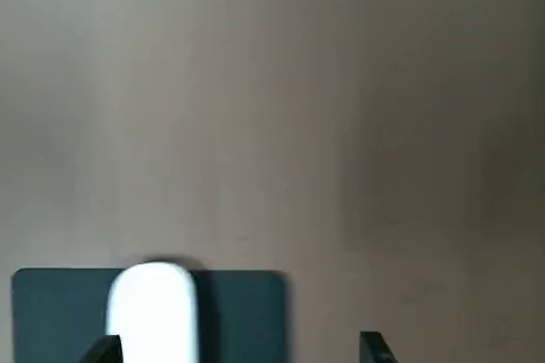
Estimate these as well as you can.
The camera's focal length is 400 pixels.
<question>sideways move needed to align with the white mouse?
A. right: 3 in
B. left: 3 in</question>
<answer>B</answer>
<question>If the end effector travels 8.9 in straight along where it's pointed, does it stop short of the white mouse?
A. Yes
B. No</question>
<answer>B</answer>
